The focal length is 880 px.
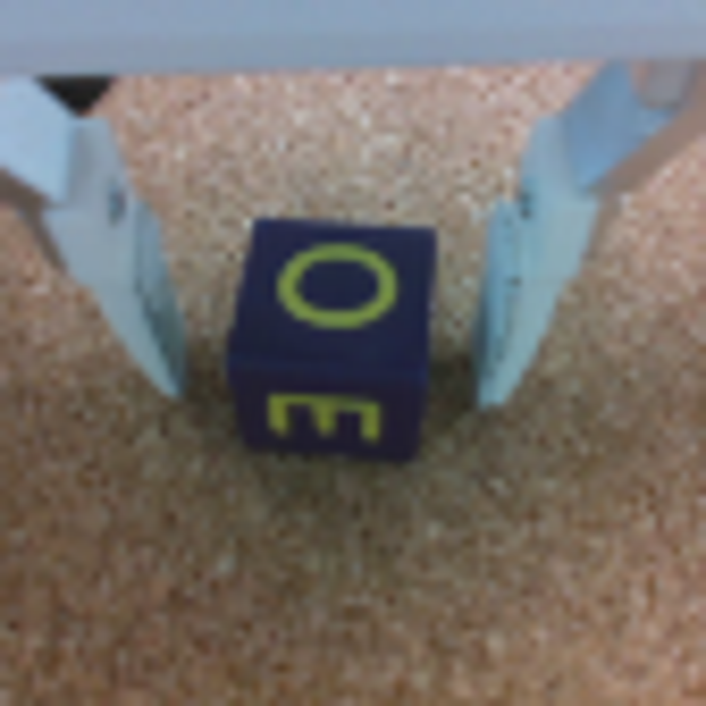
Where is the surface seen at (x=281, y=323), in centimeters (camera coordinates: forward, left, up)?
(15.9, 1.4, 0.6)

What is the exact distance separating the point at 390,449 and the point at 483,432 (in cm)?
2.3

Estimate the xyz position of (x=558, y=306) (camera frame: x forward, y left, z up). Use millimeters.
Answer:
(204, -45, 11)

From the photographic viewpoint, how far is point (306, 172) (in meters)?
0.229

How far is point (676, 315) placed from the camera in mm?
203

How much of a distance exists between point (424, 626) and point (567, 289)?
8.7cm

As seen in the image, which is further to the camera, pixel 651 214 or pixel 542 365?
pixel 651 214

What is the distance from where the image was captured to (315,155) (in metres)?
0.232

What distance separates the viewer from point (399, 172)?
0.229 m

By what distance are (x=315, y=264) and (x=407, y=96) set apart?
0.098m

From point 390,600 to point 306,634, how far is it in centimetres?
1.7

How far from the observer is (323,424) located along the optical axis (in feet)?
0.553

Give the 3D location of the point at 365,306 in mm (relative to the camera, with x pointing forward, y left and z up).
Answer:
(160, -1, 9)

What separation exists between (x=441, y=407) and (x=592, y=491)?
3.5 centimetres

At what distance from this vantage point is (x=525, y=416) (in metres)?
0.188

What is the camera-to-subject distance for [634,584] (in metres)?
0.168

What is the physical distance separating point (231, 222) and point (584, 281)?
0.284ft

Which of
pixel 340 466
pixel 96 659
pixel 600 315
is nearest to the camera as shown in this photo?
pixel 96 659

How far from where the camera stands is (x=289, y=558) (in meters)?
0.170

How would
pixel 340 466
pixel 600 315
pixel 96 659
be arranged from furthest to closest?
1. pixel 600 315
2. pixel 340 466
3. pixel 96 659

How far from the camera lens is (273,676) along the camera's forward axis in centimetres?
15.8

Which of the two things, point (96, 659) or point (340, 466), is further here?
point (340, 466)

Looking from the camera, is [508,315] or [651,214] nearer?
[508,315]
